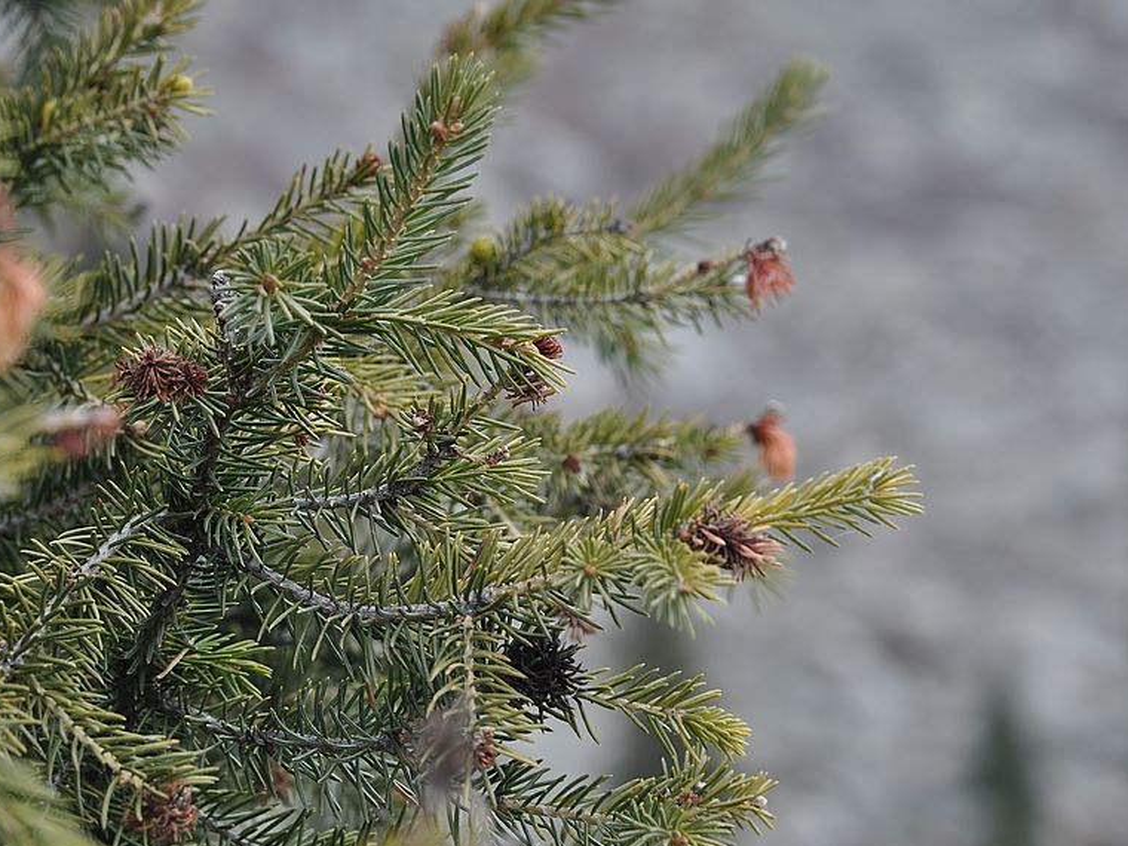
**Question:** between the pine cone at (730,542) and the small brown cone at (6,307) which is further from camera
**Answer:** Farther: the pine cone

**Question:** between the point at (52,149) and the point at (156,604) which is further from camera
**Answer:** Farther: the point at (52,149)

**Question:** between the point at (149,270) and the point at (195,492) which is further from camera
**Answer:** Farther: the point at (149,270)

